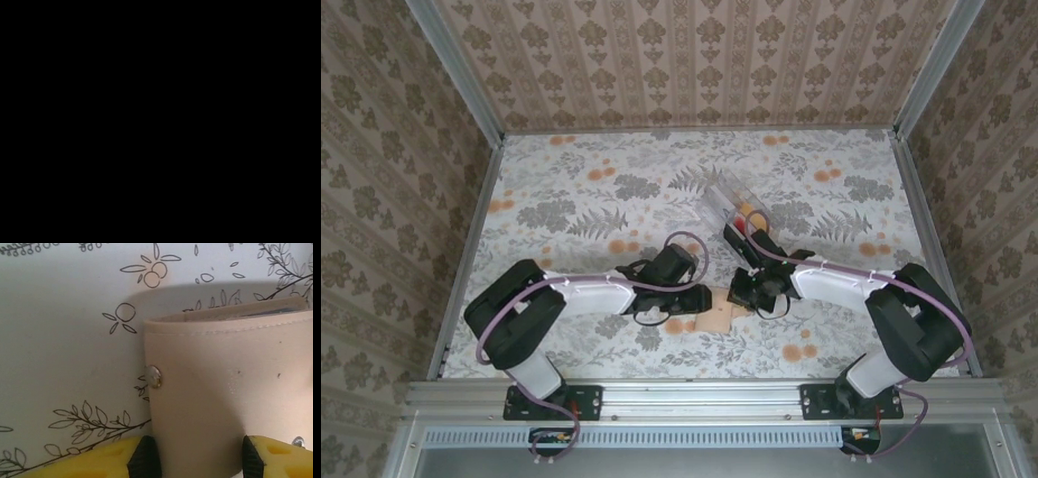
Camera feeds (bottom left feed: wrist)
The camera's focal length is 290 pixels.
The z-distance from the camera to the card holder at (236, 366) is 8 cm.
From the viewpoint of this photo, the spot at pixel (194, 396) is 8 cm away.
The spot at pixel (109, 302) lies at roughly 8 cm from the camera.
Relative to the camera, the spot at pixel (251, 447) sits at a depth of 8 cm.
Measured from the camera, the spot at pixel (135, 270) is 8 cm away.
From the spot at pixel (194, 396) to the spot at pixel (251, 447) it is 2 cm.
The distance between the lens and the spot at pixel (206, 439) is 9 cm.
Along the camera's viewing axis, the spot at pixel (162, 445) is 9 cm out.
